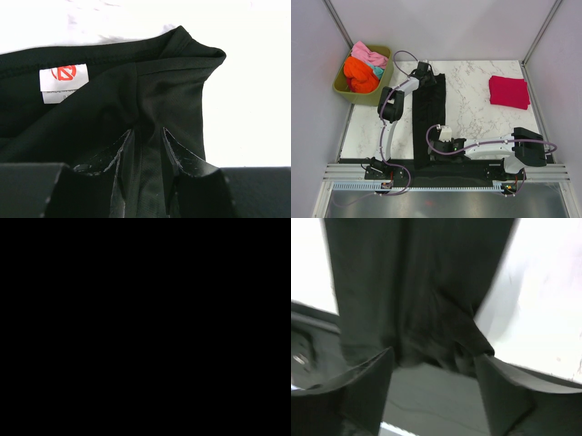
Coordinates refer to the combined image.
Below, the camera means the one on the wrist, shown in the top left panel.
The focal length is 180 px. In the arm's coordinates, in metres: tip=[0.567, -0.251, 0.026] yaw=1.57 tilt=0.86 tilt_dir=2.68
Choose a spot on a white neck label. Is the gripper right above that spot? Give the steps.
White neck label: pixel (63, 82)
Spot straight below the gripper: (142, 129)
Gap right in the image ≈ -0.060 m
Gap up in the image ≈ 0.041 m
Image right, in the arm's axes = (cos(yaw), sin(yaw)) = (cos(1.57), sin(1.57)) = (0.001, 1.000)
Image up, in the arm's axes = (-sin(yaw), cos(yaw)) = (-1.000, 0.001)
Move = gap right × image right + gap up × image up = -0.060 × (0.001, 1.000) + 0.041 × (-1.000, 0.001) = (-0.041, -0.060) m
Target = tip + move = (0.567, -0.251) + (-0.041, -0.060) = (0.526, -0.311) m
Length of the move = √((-0.041)² + (-0.060)²) = 0.073 m
Lined up (within 0.02 m)? 0.073 ≥ 0.02, so no
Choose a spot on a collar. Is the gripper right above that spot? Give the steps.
Collar: pixel (182, 64)
Spot straight below the gripper: (142, 129)
Gap right in the image ≈ 0.033 m
Gap up in the image ≈ 0.056 m
Image right, in the arm's axes = (cos(yaw), sin(yaw)) = (cos(1.57), sin(1.57)) = (0.001, 1.000)
Image up, in the arm's axes = (-sin(yaw), cos(yaw)) = (-1.000, 0.001)
Move = gap right × image right + gap up × image up = 0.033 × (0.001, 1.000) + 0.056 × (-1.000, 0.001) = (-0.056, 0.033) m
Target = tip + move = (0.567, -0.251) + (-0.056, 0.033) = (0.511, -0.218) m
Length of the move = √((-0.056)² + 0.033²) = 0.065 m
Lined up (within 0.02 m)? 0.065 ≥ 0.02, so no
